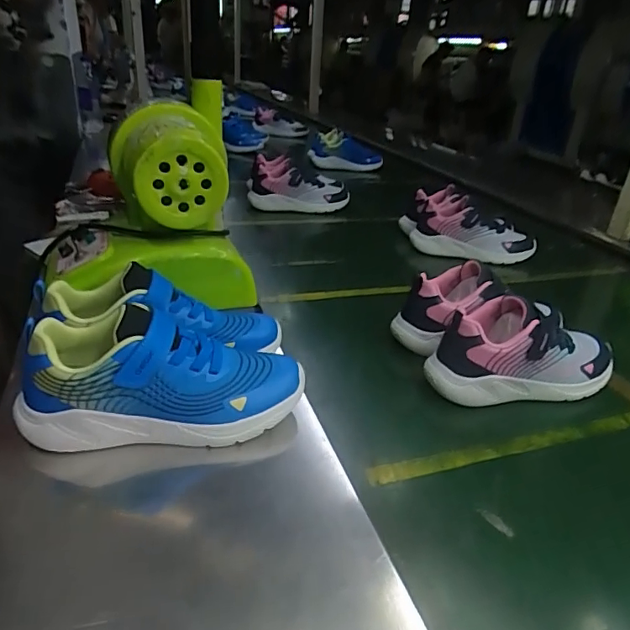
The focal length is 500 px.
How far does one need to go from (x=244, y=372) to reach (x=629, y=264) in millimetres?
806

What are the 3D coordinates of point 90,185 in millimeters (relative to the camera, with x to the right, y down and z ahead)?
(-433, -250, 960)

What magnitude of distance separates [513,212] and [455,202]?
0.188m

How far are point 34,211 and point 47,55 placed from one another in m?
0.454

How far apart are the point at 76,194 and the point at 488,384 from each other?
836mm

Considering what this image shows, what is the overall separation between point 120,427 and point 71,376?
5.6cm

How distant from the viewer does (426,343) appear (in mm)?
593

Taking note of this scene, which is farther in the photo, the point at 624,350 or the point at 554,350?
the point at 624,350

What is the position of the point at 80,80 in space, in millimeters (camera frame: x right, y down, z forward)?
(-773, -773, 1640)

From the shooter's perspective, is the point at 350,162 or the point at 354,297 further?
the point at 350,162

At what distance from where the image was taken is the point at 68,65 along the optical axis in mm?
1528

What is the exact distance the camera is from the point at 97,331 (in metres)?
0.421

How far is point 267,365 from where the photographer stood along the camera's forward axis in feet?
1.447

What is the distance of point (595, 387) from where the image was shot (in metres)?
0.548

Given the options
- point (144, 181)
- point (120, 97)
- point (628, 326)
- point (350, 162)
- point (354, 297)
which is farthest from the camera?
point (120, 97)

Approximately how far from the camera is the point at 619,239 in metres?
0.972

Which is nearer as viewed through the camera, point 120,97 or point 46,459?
point 46,459

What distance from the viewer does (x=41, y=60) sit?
148.2cm

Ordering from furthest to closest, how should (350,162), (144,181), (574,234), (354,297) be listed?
(350,162) > (574,234) > (354,297) > (144,181)

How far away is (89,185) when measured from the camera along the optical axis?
96.0cm

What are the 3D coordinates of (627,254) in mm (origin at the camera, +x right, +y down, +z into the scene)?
(579, -113, 921)

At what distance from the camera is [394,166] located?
59.35 inches

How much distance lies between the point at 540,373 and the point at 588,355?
0.241ft
